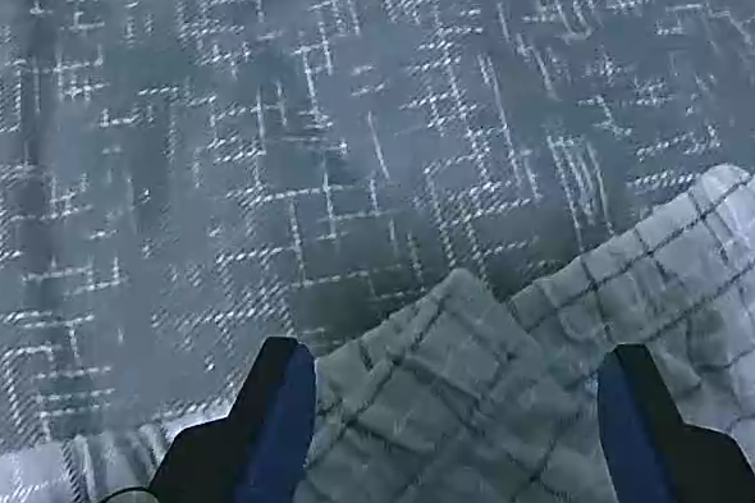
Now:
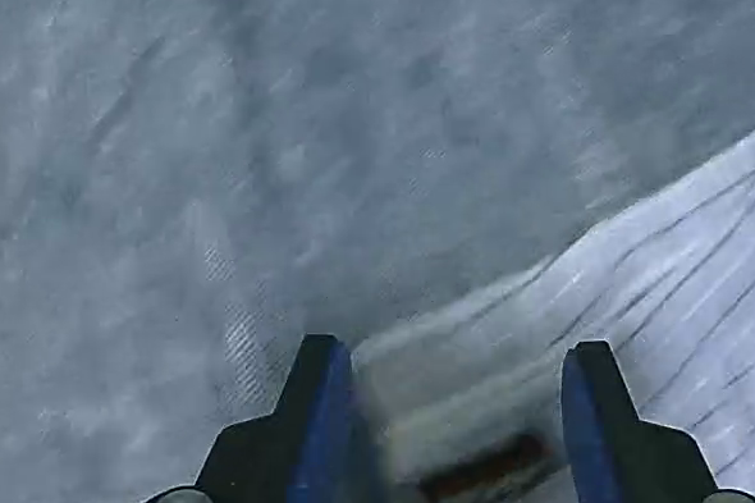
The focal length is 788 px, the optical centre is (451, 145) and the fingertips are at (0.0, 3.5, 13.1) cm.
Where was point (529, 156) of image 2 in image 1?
[384, 193]
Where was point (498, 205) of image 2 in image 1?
[333, 257]
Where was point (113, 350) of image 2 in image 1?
out of view
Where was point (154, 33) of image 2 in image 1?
out of view
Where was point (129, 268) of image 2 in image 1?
out of view
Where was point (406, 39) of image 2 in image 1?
[249, 22]
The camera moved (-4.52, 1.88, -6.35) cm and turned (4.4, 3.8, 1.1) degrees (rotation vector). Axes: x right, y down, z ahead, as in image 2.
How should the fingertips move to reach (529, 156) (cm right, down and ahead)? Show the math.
Same point in image 1: (384, 193)
Lens distortion: small
Without the rotation = (384, 193) rotated by (-4.4, -3.8, -1.1) degrees = (332, 257)
Disparity in x = 332 - 529 = -197 px
Pixels from centre = 332 - 451 = -119 px
Depth = (focal length * move right - pixels from centre * move ahead) / disparity = (788 * (-4.52) - (-119) * (-6.35)) / (-197) = (-3561.76 - 755.65) / (-197) = -4317.41 / (-197) = 21.9 cm
Right of the camera = (x - centre x) * depth / focal length = (529 - 451) * 21.9 / 788 = 2.2 cm
Down from the camera = (y - centre y) * depth / focal length = (156 - 145) * 21.9 / 788 = 0.3 cm
From the fingertips = (right, down, depth) - fingertips = (2.2, 0.3, 21.9) - (0.0, 3.5, 13.1) = (2.2, -3.2, 8.8) cm
Would closing now pinch that exact spot? no
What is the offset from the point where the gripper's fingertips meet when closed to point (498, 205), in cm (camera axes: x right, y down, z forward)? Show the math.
Same point in image 1: (333, 257)
Lens distortion: small
Without the rotation = (333, 257) rotated by (-4.4, -3.8, -1.1) degrees = (280, 324)
Disparity in x = 280 - 498 = -218 px
Pixels from centre = 280 - 451 = -171 px
Depth = (focal length * move right - pixels from centre * move ahead) / disparity = (788 * (-4.52) - (-171) * (-6.35)) / (-218) = (-3561.76 - 1085.85) / (-218) = -4647.61 / (-218) = 21.3 cm
Right of the camera = (x - centre x) * depth / focal length = (498 - 451) * 21.3 / 788 = 1.3 cm
Down from the camera = (y - centre y) * depth / focal length = (205 - 145) * 21.3 / 788 = 1.6 cm
From the fingertips = (right, down, depth) - fingertips = (1.3, 1.6, 21.3) - (0.0, 3.5, 13.1) = (1.3, -1.9, 8.2) cm
Would closing now pinch that exact spot? no
